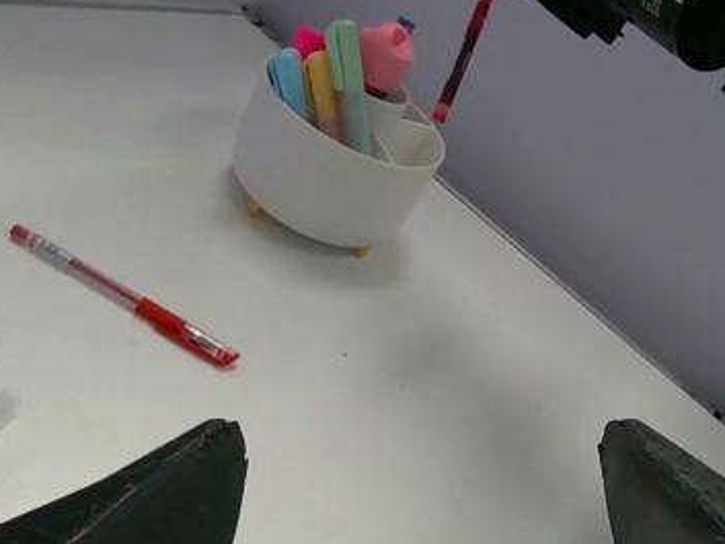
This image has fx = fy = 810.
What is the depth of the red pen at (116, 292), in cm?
47.1
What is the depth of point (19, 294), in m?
0.434
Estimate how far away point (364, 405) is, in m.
0.513
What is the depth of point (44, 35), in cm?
64.4
